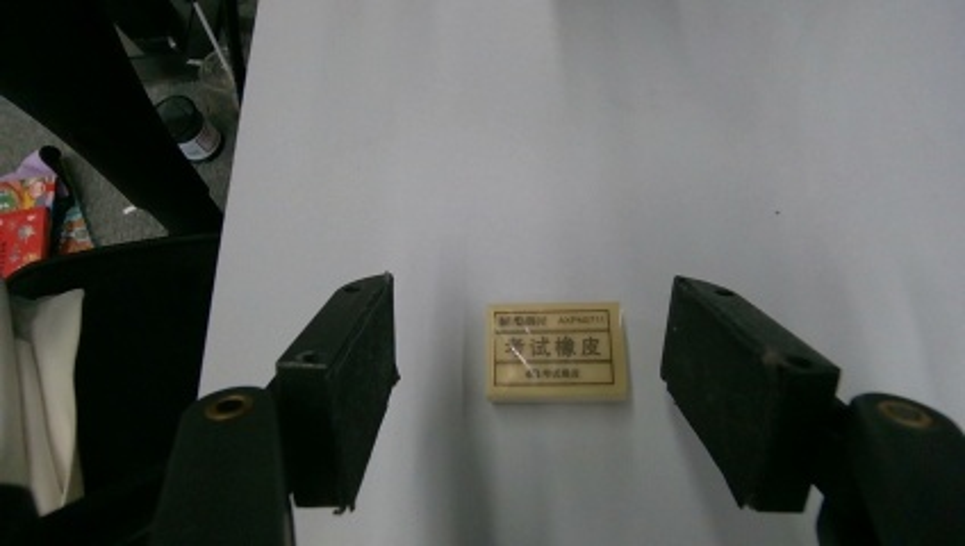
(1) From this photo, how wide is the small yellowish eraser?
(1) 3.2 centimeters
(2) 6.1 centimeters
(3) 22.2 centimeters
(4) 11.6 centimeters
Solution: 1
(2) How far off is the small yellowish eraser from whoever took this picture?
(1) 3.1 centimeters
(2) 11.6 centimeters
(3) 6.0 centimeters
Solution: 2
